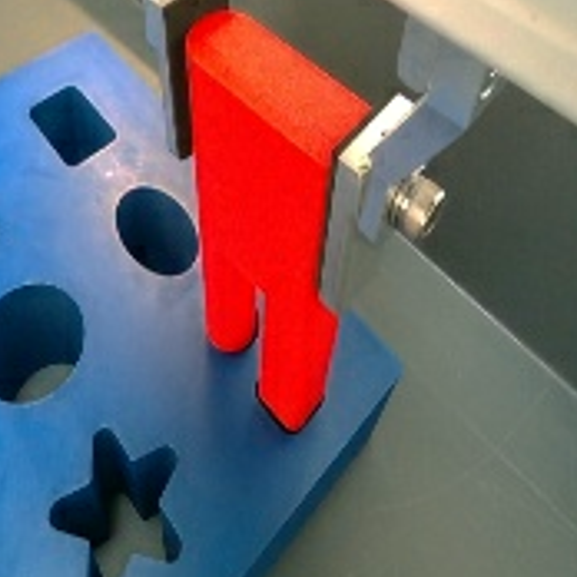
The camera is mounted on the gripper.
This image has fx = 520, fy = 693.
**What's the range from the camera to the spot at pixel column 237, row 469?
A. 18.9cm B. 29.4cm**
A

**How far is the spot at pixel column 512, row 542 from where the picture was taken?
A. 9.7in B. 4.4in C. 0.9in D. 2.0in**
A

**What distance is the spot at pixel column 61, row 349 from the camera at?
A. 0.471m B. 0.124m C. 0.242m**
C

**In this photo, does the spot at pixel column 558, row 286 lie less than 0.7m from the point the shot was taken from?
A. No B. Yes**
B

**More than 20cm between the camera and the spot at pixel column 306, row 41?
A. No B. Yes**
B

